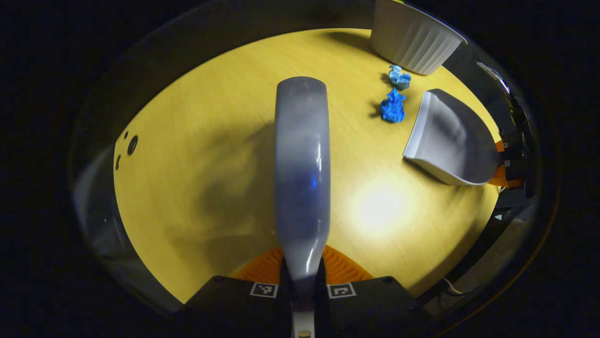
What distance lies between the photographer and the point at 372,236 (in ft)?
0.504

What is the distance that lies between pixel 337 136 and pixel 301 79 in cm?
9.9

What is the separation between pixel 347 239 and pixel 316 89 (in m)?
0.171

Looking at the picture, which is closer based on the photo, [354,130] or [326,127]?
[326,127]

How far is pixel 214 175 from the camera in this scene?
0.173m

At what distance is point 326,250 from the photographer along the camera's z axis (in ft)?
0.352

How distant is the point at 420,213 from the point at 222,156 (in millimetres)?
272

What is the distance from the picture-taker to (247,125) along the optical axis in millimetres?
187

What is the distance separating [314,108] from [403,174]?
153mm

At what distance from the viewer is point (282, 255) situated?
0.333ft

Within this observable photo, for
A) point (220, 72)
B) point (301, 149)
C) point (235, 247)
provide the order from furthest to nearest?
point (220, 72) → point (235, 247) → point (301, 149)

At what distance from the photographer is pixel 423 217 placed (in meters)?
0.155

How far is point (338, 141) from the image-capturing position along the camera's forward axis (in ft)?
0.599

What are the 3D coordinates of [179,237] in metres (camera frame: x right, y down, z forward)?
(-0.178, 0.111, 0.157)

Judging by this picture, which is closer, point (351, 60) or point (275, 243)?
point (275, 243)

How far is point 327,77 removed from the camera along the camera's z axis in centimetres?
20.8

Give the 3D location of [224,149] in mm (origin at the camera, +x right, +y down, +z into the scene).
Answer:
(-95, -29, 180)

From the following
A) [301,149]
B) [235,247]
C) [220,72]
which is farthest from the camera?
[220,72]

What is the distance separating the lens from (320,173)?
3.68 inches

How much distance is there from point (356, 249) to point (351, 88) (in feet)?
0.830

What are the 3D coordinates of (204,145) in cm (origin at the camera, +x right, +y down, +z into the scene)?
(-12.9, -3.6, 18.3)

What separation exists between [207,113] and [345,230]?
263 millimetres

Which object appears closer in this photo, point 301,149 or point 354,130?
point 301,149
